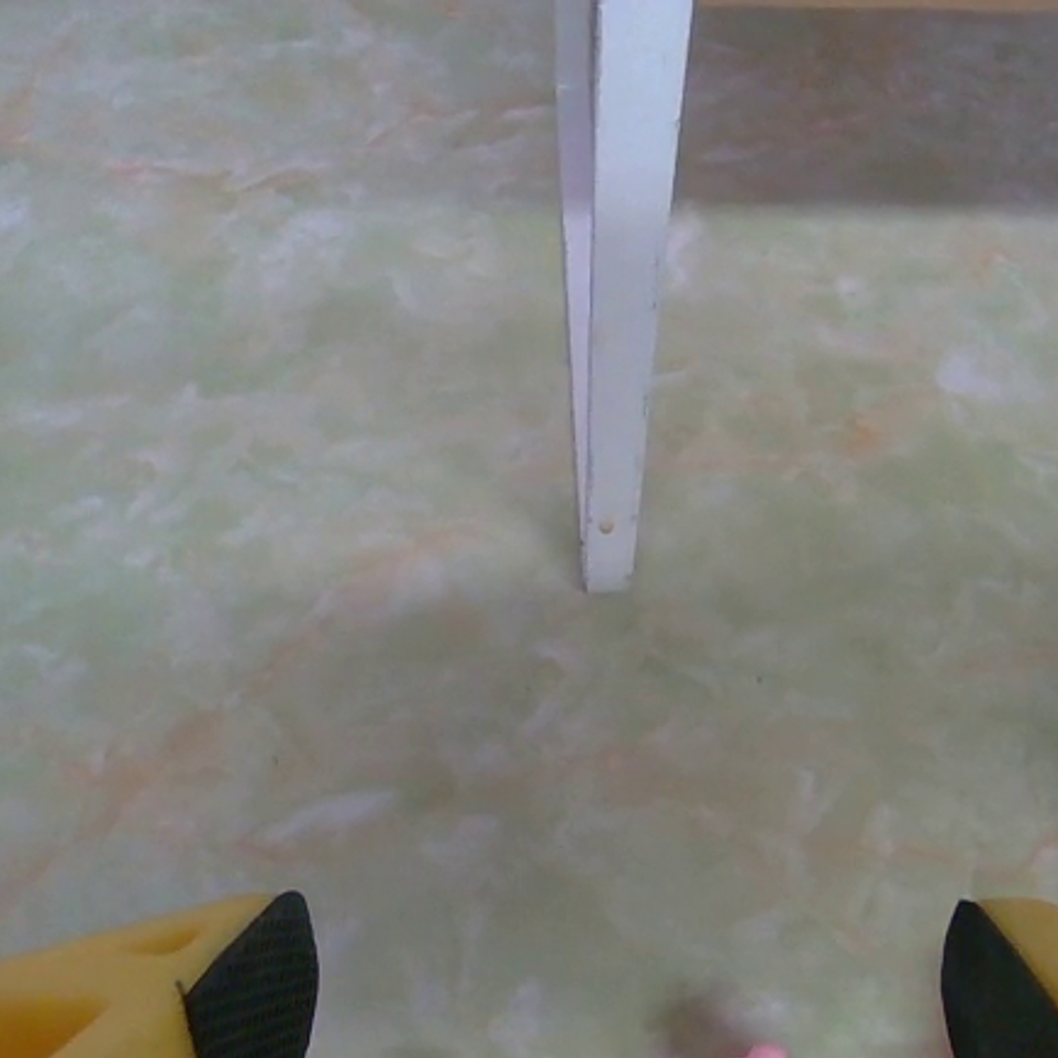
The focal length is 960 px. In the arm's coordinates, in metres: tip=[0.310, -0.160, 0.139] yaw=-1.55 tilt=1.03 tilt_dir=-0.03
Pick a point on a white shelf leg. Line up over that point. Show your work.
White shelf leg: pixel (610, 293)
Where the gripper would land: (583, 1014)
Offset right in the image ≈ -0.004 m
Offset up in the image ≈ 0.098 m
Image right, in the arm's axes = (cos(yaw), sin(yaw)) = (cos(-1.55), sin(-1.55)) = (0.021, -1.000)
Image up, in the arm's axes = (-sin(yaw), cos(yaw)) = (1.000, 0.021)
Move = offset right * image right + offset up * image up = -0.004 * (0.021, -1.000) + 0.098 * (1.000, 0.021) = (0.098, 0.006) m
New position = tip + move = (0.310, -0.160) + (0.098, 0.006) = (0.408, -0.154) m
Distance to move = sqrt(0.098^2 + 0.006^2) = 0.098 m
Already lined up (within 0.02 m)? 0.098 >= 0.02, so no
